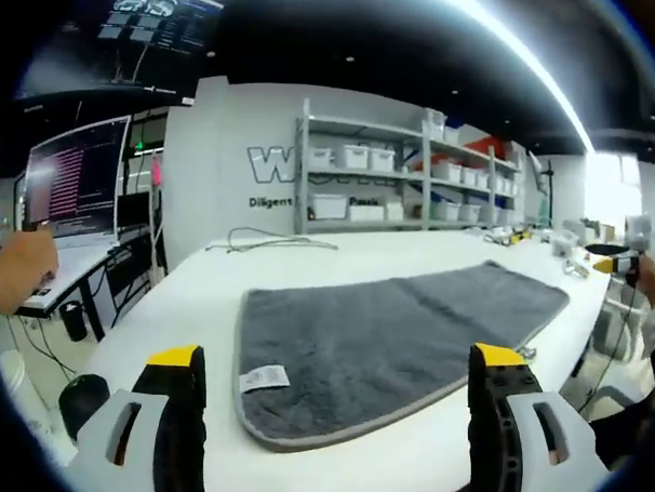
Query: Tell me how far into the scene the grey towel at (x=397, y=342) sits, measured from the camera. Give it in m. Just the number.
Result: 0.28
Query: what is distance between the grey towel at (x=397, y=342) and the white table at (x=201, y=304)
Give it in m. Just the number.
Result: 0.35
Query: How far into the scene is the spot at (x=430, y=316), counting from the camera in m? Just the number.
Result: 0.34
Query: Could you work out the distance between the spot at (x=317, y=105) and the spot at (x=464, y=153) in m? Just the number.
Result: 2.27
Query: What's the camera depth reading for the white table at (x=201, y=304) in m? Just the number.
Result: 0.38
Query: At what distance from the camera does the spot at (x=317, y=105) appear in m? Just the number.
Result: 2.66
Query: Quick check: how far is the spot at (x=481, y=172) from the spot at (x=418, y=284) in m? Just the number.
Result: 3.58
